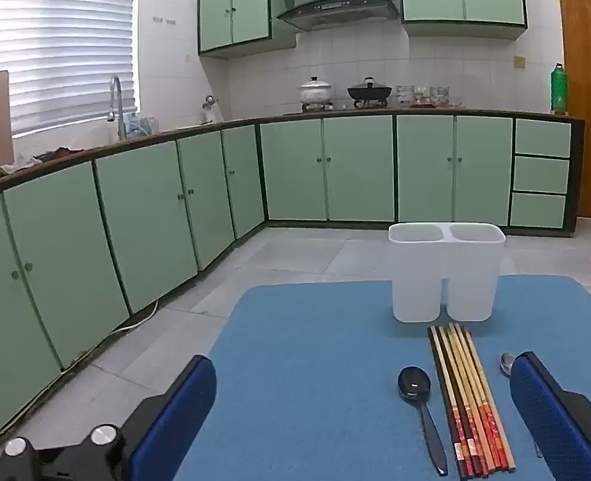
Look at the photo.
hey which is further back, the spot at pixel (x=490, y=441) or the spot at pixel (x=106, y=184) the spot at pixel (x=106, y=184)
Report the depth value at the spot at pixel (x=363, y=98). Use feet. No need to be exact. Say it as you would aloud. seven feet
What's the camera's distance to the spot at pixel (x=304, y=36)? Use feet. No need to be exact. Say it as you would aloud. eight feet
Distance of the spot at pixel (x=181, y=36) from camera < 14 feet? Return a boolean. true
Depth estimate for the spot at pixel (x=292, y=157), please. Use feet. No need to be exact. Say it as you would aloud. eight feet
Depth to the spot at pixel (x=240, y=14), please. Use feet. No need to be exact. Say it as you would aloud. seven feet
